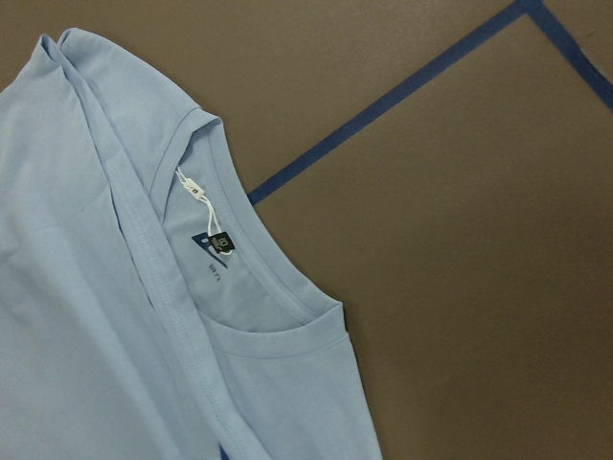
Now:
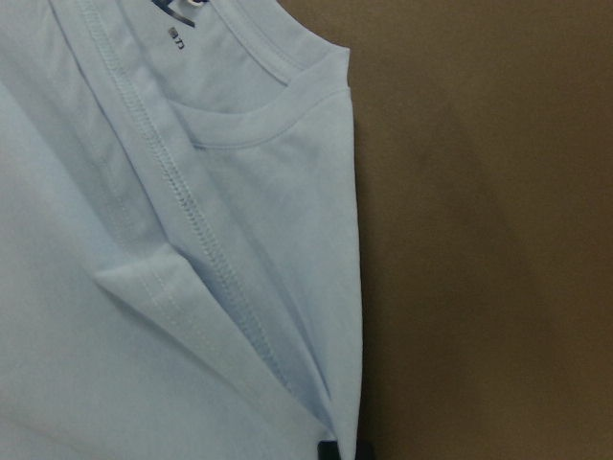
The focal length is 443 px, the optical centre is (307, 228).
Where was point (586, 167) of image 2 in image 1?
[576, 438]
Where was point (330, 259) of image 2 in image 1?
out of view
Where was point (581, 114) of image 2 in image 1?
[571, 390]
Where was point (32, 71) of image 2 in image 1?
[148, 317]
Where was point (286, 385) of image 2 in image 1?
out of view
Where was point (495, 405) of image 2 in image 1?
out of view
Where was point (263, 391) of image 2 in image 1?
out of view
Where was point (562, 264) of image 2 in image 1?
out of view
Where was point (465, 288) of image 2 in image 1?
out of view
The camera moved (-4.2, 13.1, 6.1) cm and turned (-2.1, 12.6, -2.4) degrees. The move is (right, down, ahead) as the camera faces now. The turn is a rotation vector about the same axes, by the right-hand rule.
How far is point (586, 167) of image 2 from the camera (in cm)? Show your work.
In image 1: (576, 438)
Lens distortion: small
Without the rotation = (576, 438) rotated by (2.1, -12.6, 2.4) degrees = (446, 408)
Parallax in y = 408 - 167 = 241 px
Pixels from centre = 408 - 228 = 180 px
Depth = (focal length * move down - pixels from centre * move ahead) / parallax = (443 * 13.1 - 180 * 6.1) / 241 = (5803.3 - 1098) / 241 = 4705.3 / 241 = 19.5 cm
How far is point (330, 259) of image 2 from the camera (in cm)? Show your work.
In image 1: out of view, so can't triangulate
Estimated depth ~ 19.2 cm
